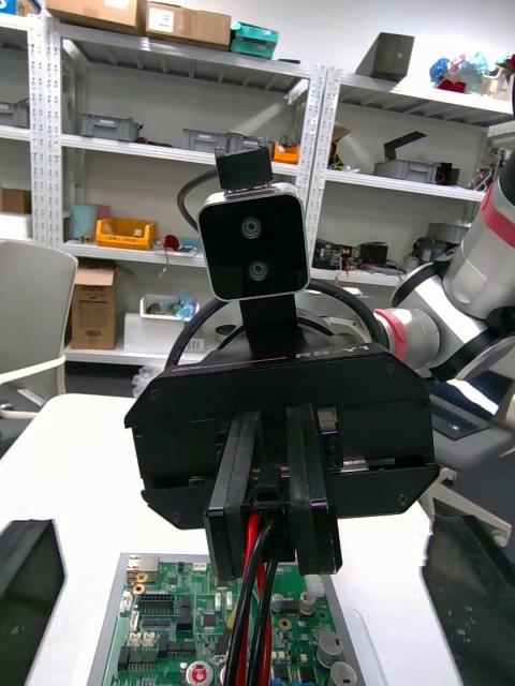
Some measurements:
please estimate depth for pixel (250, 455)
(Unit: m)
~0.13 m.
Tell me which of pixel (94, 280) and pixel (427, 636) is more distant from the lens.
Pixel (94, 280).
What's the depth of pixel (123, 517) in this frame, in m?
~0.63 m.
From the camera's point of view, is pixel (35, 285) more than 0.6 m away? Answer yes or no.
Yes.
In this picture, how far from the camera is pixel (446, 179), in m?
~2.69 m.
